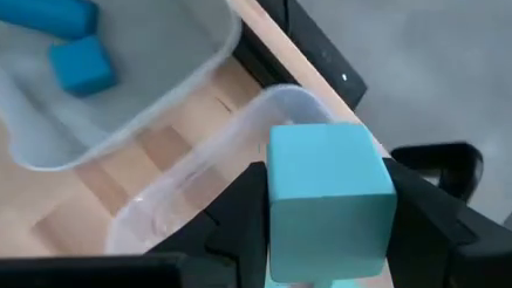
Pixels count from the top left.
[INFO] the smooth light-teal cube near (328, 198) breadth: 2.8 centimeters.
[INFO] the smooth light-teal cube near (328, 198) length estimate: 4.0 centimeters.
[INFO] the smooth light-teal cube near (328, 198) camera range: 8.3 centimeters.
